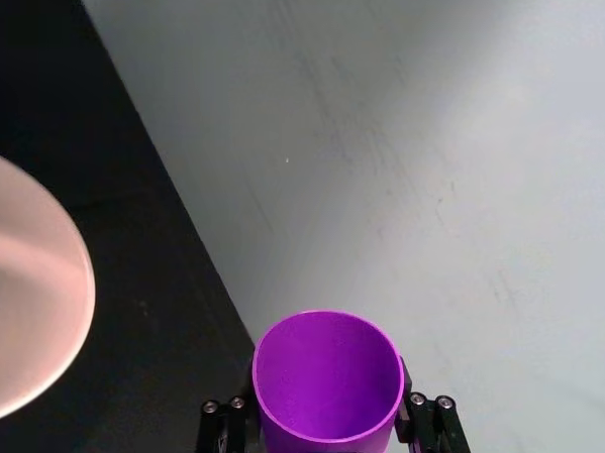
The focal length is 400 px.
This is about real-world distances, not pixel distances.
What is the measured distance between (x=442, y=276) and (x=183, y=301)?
1.509 ft

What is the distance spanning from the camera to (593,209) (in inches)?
23.56

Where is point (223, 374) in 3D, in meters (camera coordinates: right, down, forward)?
(-0.080, 0.150, 0.400)

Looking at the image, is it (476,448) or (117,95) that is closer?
(117,95)

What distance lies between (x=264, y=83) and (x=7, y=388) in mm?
624

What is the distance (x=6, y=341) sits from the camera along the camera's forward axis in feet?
0.71

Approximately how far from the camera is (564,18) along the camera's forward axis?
1.858ft

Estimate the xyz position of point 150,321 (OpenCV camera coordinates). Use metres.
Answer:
(-0.134, 0.084, 0.348)

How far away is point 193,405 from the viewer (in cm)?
35.3

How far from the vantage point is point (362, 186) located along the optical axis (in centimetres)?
69.1

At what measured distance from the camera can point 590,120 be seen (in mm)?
579

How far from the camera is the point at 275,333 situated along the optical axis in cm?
15.8

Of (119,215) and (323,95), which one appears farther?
(323,95)

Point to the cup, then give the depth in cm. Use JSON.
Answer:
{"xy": [327, 381], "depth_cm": 16.8}

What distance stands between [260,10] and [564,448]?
35.91 inches

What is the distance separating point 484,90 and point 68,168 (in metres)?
0.58

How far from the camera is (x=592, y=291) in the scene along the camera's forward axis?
619 millimetres
